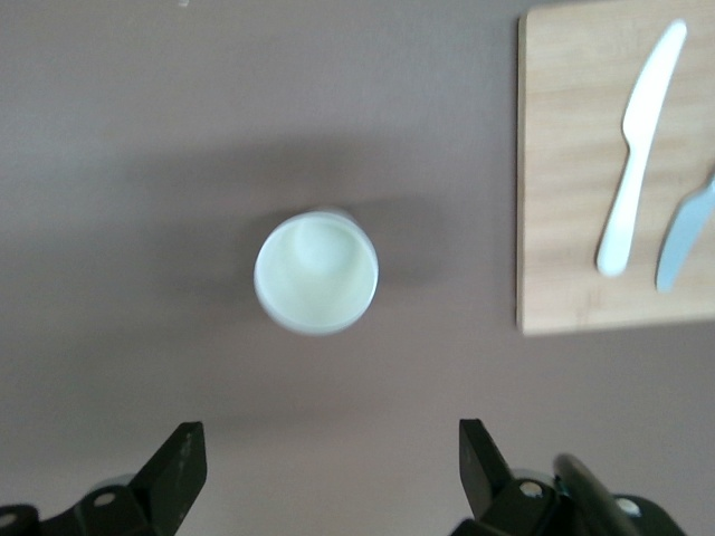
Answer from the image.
Operator: Estimate the distance between the camera and the spot at pixel <44, 220>. Use centimeters. Roughly is fine.
Robot: Estimated at 34 centimeters.
Operator: depth of the spot at pixel <632, 143>
Use centimeters. Roughly is fine.
Robot: About 31 centimeters.
Operator: How far into the scene is the spot at pixel <155, 417>, counting from the camera in centimeters? Roughly is fine.
Robot: Roughly 39 centimeters.
Operator: Quick one: depth of the spot at pixel <13, 185> in centimeters? Roughly is fine.
Robot: The camera is 33 centimeters from the spot at pixel <13, 185>.
Operator: What's the camera depth reading for the spot at pixel <606, 424> in centimeters? Roughly is fine.
Robot: I'd say 39 centimeters.
Operator: In this picture, how far from the camera is the spot at pixel <225, 374> in centimeters? Roughly is fine.
Robot: Roughly 38 centimeters.
Operator: camera to the spot at pixel <364, 169> distance pls
Use centimeters. Roughly is fine.
Robot: 33 centimeters from the camera.
